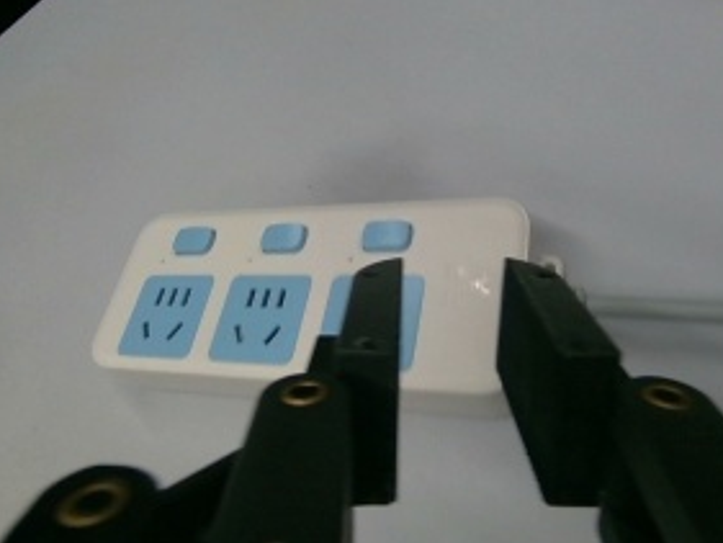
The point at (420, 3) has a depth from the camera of 30.4 cm.
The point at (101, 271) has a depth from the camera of 29.0 cm.
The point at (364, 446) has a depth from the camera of 7.7 cm.
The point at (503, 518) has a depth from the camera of 16.9 cm.
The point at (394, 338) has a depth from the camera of 8.0 cm.
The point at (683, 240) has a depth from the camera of 18.9 cm.
